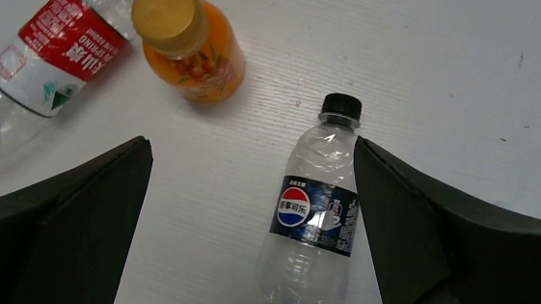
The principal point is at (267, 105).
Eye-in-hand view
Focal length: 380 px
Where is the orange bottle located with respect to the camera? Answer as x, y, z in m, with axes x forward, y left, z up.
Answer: [0.227, 0.046, 0.034]
